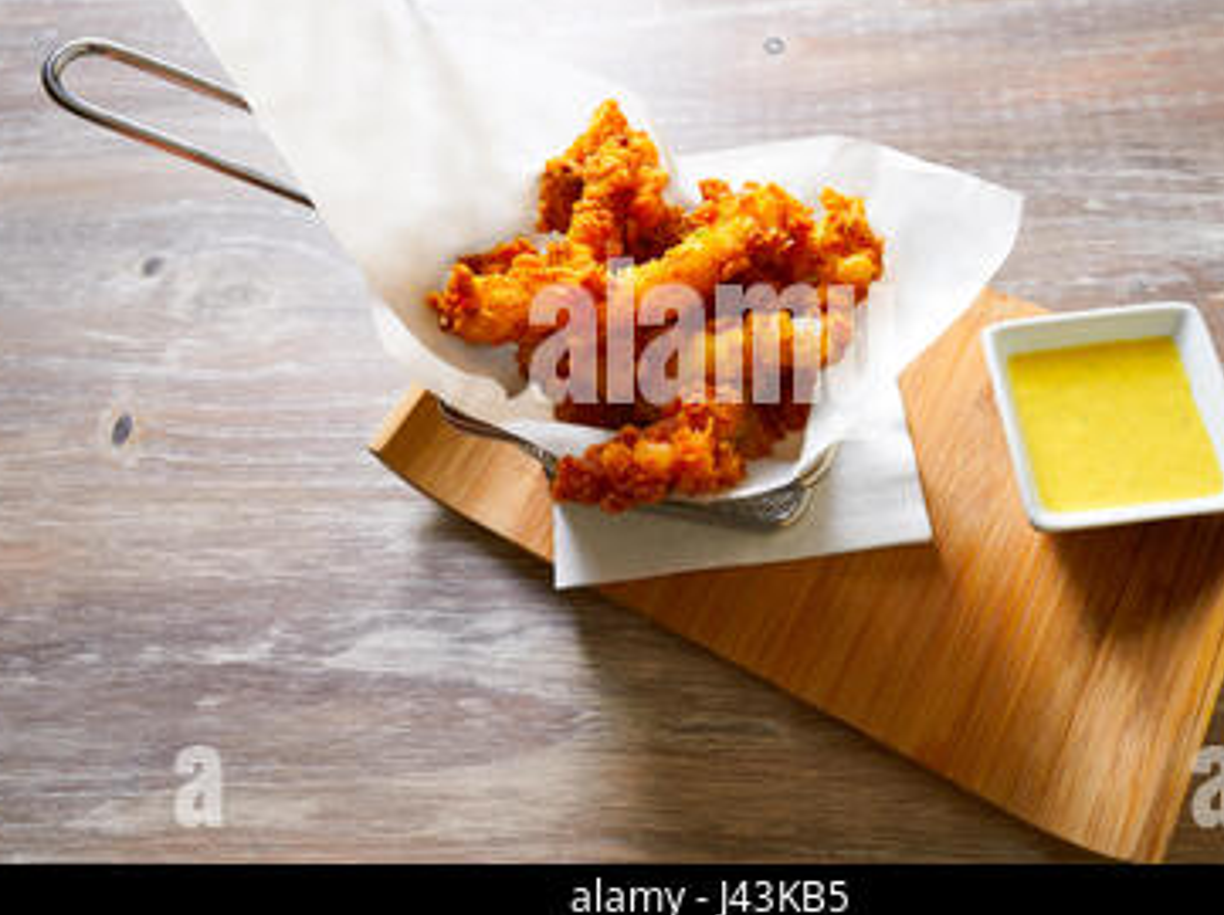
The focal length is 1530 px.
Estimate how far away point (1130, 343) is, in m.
0.460
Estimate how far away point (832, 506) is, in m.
0.447
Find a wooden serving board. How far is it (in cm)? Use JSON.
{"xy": [964, 604], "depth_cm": 44.8}
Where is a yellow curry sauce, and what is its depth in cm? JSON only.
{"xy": [1113, 425], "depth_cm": 44.8}
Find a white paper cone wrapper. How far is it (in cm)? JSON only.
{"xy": [479, 171], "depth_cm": 43.9}
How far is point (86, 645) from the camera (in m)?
0.493
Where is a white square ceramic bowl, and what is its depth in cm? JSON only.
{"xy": [1201, 388], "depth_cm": 44.6}
